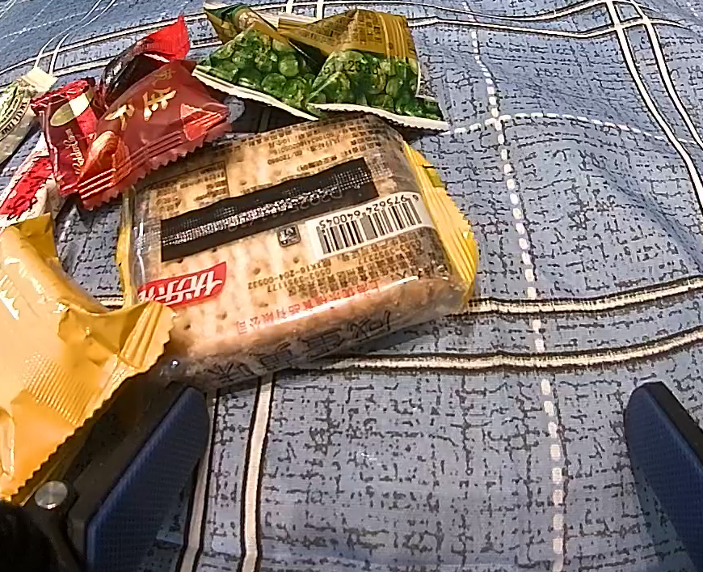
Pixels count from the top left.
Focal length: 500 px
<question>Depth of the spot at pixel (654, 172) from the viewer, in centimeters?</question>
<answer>14.0 cm</answer>
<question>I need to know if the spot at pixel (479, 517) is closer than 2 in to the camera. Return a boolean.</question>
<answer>false</answer>
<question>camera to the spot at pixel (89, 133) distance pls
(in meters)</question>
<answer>0.161 m</answer>
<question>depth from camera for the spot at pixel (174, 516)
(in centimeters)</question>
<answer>10.3 cm</answer>
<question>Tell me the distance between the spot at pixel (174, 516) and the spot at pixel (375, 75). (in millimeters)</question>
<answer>132 mm</answer>
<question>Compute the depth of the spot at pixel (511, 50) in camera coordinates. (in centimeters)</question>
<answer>18.2 cm</answer>
